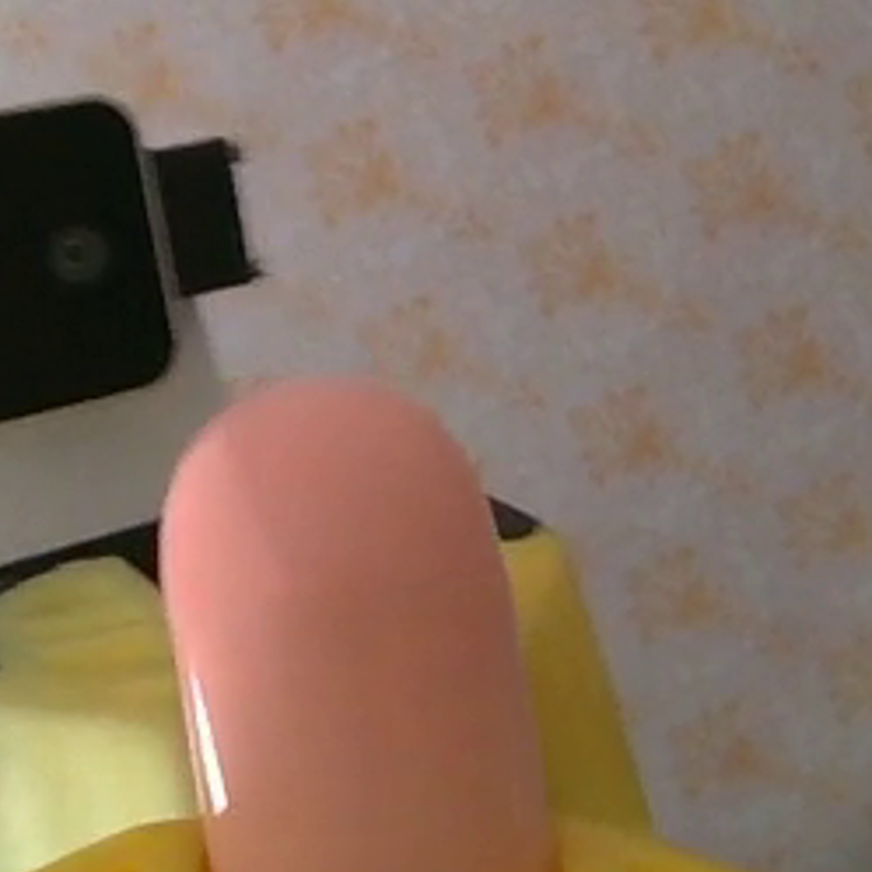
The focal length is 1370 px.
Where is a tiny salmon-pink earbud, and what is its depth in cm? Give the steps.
Position in the image: (358, 702)
Edges: (194, 752), (529, 695)
Apparent span = √((529 - 194)² + (752 - 695)²) = 340 px
True span ≈ 2.0 cm
Depth = focal length · true span / apparent span = 1370 · 2.0 / 340 = 8.1 cm
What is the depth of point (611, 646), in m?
0.75
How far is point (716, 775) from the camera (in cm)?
76.5
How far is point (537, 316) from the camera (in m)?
0.72
